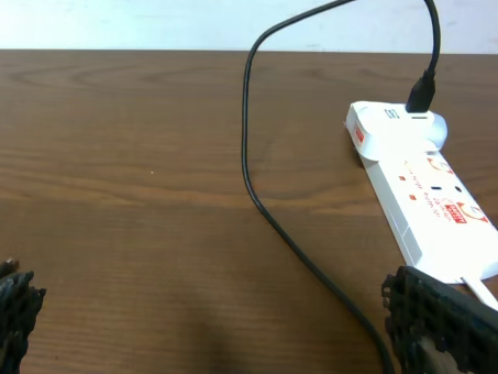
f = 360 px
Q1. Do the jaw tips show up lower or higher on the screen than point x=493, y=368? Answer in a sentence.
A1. In the frame, the jaw tips appear higher than point x=493, y=368.

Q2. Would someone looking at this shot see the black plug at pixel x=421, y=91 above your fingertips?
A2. Yes.

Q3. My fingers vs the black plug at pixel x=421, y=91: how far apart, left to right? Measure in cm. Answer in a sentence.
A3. Seen from the wrist camera, the black plug at pixel x=421, y=91 is offset from the fingertips by 17.6 cm to the right.

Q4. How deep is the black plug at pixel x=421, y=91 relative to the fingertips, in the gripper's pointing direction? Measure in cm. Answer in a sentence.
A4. Moving straight along its axis, the tool tip reaches the level of the black plug at pixel x=421, y=91 after 22.0 cm.

